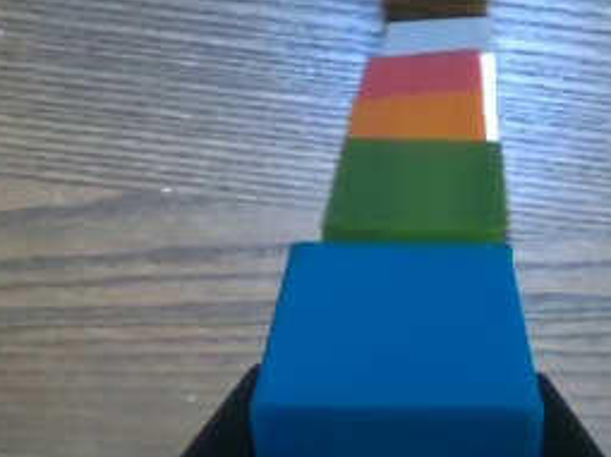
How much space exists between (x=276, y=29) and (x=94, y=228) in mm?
87

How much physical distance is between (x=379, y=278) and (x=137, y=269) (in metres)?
0.176

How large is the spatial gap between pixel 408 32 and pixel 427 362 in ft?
0.409

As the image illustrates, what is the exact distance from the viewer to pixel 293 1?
0.197 meters

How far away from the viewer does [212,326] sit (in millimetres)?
262

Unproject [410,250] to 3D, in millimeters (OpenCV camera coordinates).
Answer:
(12, 2, 91)

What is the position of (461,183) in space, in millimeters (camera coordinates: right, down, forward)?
(23, -7, 111)

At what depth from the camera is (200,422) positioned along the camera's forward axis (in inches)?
11.30

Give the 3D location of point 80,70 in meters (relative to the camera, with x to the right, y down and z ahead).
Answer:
(-0.060, -0.043, 0.218)

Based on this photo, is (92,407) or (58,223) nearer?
(58,223)

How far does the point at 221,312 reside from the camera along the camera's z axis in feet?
0.846

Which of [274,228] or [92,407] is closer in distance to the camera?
[274,228]

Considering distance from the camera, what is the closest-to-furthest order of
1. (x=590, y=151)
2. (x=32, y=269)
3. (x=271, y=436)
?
(x=271, y=436)
(x=590, y=151)
(x=32, y=269)

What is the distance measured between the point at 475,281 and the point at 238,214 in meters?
0.155

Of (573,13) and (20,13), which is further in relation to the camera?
(20,13)

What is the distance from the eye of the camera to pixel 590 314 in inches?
9.31

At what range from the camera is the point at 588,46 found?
19.0 cm

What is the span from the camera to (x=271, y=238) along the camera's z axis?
0.239 m

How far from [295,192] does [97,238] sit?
0.065m

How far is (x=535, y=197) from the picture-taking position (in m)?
0.217

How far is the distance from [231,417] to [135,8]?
0.150 metres

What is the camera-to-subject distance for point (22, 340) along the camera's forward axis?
27.7 centimetres

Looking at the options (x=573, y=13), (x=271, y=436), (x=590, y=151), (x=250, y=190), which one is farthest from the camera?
(x=250, y=190)
